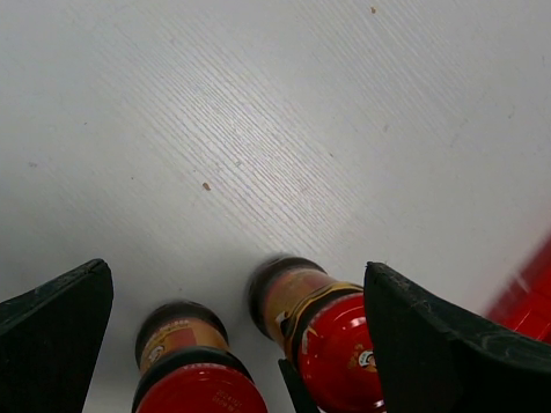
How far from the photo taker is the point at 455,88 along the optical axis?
38.9 centimetres

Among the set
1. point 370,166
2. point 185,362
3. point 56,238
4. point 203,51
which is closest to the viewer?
point 185,362

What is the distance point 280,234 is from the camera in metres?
0.355

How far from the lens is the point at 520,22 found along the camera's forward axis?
0.403 m

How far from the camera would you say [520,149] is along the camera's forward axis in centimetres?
41.2

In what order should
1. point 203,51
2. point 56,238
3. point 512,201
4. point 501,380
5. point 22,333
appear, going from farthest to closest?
point 512,201, point 203,51, point 56,238, point 22,333, point 501,380

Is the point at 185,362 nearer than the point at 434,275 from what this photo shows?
Yes

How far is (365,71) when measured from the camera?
1.200 ft

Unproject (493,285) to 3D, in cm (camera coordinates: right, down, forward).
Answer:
(19.5, 7.1, 41.4)

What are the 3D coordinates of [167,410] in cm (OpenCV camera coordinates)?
(-5.0, 9.4, 20.4)

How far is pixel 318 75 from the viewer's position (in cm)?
35.5

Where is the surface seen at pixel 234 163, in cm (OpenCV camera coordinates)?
(-3.1, -3.2, 34.1)

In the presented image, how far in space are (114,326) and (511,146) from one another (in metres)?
0.364

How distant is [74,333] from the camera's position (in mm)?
116

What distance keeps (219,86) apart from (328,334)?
0.199m

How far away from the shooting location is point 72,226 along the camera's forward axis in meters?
0.311

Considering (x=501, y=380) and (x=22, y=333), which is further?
(x=22, y=333)

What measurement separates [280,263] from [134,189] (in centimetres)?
12.2

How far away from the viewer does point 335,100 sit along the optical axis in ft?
1.182

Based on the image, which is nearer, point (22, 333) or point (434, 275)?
point (22, 333)

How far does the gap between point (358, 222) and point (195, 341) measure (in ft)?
0.576

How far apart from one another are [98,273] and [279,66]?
252 millimetres

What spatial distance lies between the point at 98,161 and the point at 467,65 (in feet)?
1.007
